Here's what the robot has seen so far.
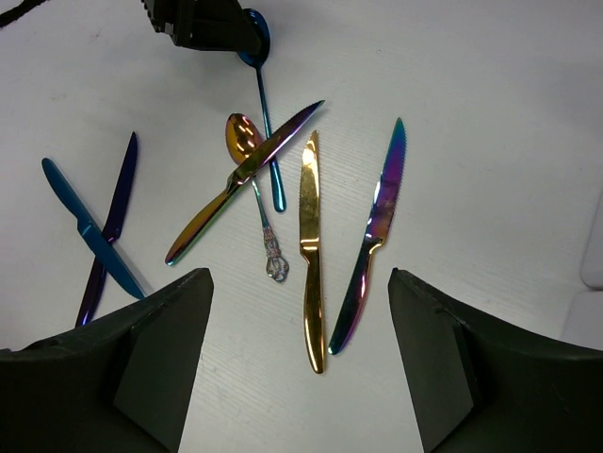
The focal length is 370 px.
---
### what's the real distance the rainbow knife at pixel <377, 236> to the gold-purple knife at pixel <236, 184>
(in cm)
14.2

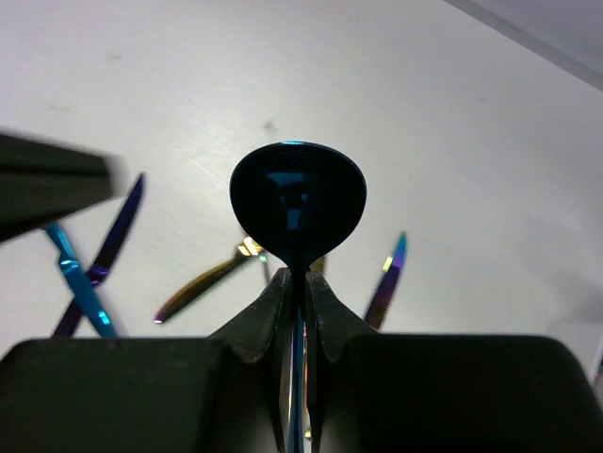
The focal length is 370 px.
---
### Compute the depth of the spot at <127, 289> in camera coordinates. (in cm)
35.9

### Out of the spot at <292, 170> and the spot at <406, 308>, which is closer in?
spot at <292, 170>

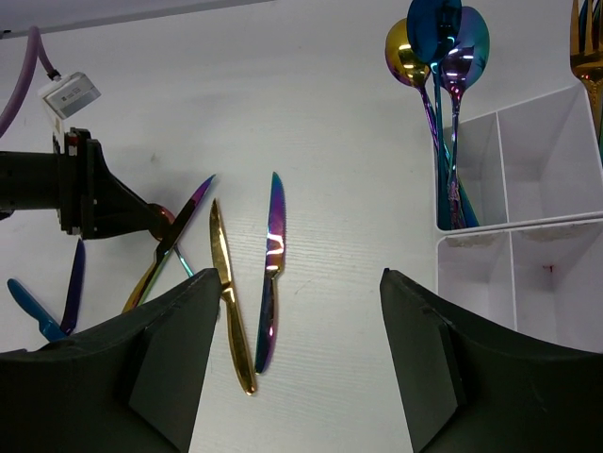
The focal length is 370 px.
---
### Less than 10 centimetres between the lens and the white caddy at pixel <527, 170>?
Nope

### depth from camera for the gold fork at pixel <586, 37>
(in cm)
22.6

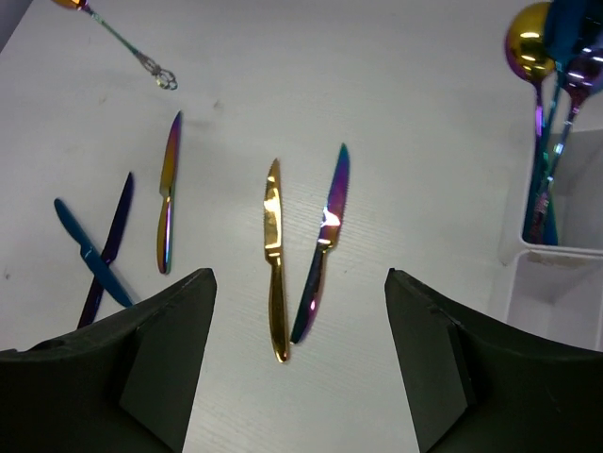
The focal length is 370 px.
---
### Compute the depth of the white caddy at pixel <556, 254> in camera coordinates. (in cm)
24.9

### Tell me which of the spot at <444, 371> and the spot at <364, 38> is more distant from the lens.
spot at <364, 38>

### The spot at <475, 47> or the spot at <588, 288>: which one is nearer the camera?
spot at <588, 288>

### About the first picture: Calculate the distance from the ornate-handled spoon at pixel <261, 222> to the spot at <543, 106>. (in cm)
26.5

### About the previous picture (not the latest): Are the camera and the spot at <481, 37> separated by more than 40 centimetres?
Nope

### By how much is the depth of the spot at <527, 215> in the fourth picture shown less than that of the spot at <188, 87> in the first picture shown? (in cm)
9.8

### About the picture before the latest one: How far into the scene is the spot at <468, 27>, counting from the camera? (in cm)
26.6

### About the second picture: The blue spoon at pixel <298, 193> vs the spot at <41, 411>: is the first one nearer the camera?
Nope

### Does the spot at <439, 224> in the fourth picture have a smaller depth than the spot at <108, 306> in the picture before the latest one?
Yep

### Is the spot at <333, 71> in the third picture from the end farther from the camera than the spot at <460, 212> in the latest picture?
Yep

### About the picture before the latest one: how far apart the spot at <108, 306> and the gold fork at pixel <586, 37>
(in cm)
50.0

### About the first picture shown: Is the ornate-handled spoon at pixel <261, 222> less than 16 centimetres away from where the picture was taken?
Nope

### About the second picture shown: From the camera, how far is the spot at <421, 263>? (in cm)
37.3

